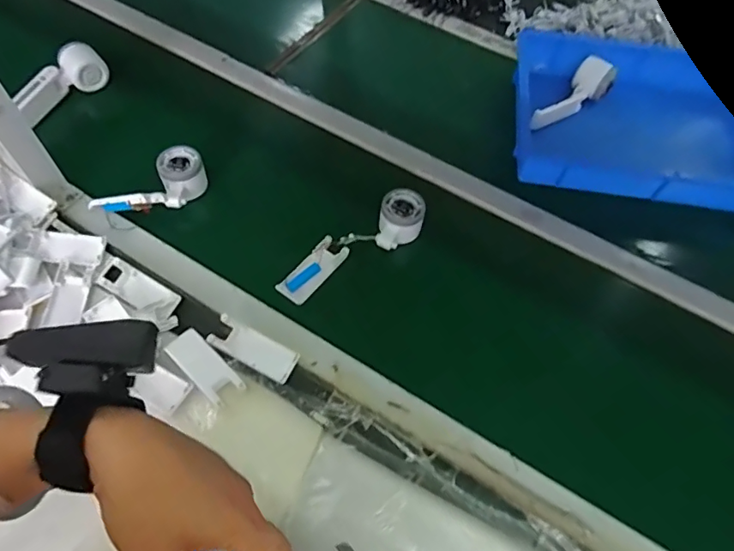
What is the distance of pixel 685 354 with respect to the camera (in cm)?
72.1

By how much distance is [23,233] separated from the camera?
618mm

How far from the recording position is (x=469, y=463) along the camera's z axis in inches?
21.56

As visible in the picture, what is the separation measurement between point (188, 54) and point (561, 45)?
0.634 metres

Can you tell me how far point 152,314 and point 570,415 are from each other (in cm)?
59.5

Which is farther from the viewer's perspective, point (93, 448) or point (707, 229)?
point (707, 229)

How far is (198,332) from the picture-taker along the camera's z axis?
23.39 inches

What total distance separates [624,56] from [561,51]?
4.13 inches

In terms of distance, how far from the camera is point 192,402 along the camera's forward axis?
1.784ft

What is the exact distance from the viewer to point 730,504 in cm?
57.2

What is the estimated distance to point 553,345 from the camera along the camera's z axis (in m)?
0.810

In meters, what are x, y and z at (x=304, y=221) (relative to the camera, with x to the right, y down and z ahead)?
(-0.103, -0.090, 0.835)

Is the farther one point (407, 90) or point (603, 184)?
point (407, 90)

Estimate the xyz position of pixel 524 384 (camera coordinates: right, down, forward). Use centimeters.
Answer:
(24.9, 17.2, 80.0)

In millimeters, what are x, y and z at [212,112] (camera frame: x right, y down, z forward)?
(-253, -267, 828)

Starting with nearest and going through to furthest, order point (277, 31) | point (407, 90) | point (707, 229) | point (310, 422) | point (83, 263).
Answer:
1. point (310, 422)
2. point (83, 263)
3. point (707, 229)
4. point (407, 90)
5. point (277, 31)

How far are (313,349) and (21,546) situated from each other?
1.106 feet

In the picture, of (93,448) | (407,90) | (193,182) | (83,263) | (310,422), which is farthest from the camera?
(407,90)

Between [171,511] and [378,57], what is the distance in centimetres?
89.5

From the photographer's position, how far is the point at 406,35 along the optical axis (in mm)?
964

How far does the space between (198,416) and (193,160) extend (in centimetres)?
34.5

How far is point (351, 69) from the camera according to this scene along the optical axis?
0.958 meters
